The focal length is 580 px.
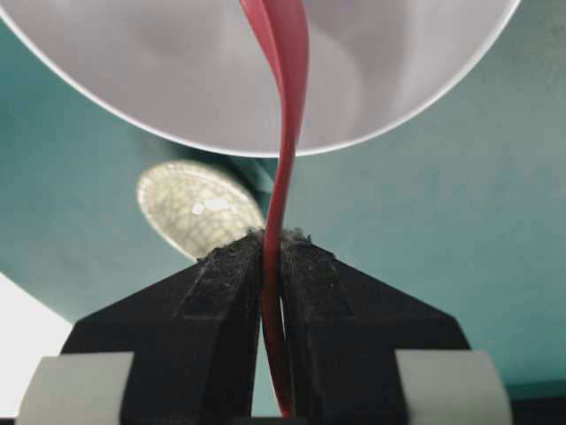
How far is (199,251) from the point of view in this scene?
0.293m

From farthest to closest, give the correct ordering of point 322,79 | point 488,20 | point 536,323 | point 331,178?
point 536,323 > point 331,178 > point 322,79 > point 488,20

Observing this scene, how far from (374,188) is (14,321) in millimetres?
351

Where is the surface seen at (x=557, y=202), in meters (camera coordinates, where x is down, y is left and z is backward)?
(-0.008, -0.121, -0.249)

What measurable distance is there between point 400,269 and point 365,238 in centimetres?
3.0

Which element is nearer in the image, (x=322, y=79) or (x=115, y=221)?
(x=322, y=79)

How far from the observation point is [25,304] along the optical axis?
454 mm

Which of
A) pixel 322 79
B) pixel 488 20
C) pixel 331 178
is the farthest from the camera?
pixel 331 178

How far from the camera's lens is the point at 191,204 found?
0.276m

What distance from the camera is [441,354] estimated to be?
0.077 m

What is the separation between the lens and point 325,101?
18.1 centimetres

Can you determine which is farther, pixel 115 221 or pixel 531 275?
pixel 115 221

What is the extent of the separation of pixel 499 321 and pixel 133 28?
0.832ft

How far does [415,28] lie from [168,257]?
0.249m

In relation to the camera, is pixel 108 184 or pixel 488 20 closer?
pixel 488 20

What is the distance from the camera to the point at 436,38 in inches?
6.16

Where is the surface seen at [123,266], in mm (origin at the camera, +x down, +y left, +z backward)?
(31, 106, -391)

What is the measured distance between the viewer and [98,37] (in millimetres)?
177

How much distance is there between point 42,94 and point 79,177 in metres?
0.059

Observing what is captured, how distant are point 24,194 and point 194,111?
0.206 m

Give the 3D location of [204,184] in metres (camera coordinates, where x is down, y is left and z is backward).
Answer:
(-0.017, 0.034, -0.261)

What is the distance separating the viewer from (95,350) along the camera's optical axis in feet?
0.259

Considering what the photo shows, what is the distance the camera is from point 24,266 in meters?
0.413
